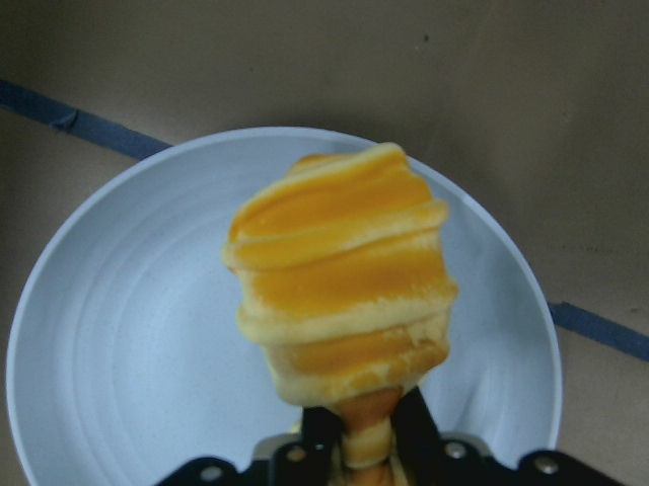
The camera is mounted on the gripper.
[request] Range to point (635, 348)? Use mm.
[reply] Somewhere near 195 mm.
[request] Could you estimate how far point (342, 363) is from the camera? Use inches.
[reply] Roughly 5.1 in from the viewpoint.
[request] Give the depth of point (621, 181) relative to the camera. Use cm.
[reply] Somewhere near 18.3 cm.
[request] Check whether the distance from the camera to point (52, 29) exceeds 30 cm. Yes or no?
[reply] No.
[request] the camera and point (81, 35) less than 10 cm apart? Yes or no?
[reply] No.
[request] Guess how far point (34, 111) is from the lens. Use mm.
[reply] Approximately 177 mm.
